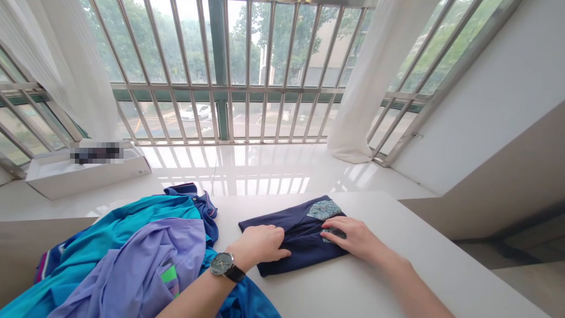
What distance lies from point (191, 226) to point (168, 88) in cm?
91.4

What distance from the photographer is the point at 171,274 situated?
22.7cm

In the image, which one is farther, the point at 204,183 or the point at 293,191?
the point at 293,191

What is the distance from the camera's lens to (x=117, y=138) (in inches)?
33.96

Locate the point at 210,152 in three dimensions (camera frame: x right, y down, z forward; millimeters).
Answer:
(-507, -64, 1135)

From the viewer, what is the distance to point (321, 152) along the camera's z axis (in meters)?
1.297

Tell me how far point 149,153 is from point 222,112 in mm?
633

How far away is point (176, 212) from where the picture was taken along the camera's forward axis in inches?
13.65

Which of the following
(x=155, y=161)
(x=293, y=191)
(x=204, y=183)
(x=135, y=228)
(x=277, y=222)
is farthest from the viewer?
(x=293, y=191)

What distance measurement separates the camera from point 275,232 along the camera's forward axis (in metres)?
0.329

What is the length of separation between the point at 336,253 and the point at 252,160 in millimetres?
996

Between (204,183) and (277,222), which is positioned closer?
(277,222)

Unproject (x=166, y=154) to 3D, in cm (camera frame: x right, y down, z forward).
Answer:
(-81.9, -4.4, 107.9)

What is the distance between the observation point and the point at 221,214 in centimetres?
180.8

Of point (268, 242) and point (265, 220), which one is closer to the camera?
point (268, 242)

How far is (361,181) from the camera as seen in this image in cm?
121.9

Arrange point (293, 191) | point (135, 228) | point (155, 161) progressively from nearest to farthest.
point (135, 228) < point (155, 161) < point (293, 191)

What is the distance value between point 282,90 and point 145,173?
35.42 inches

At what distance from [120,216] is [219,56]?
0.970m

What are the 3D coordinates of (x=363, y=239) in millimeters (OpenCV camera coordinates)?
(163, 220, 368)

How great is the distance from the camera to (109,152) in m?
0.672

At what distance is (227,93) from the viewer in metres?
0.941

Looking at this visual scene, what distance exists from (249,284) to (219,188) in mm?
1258
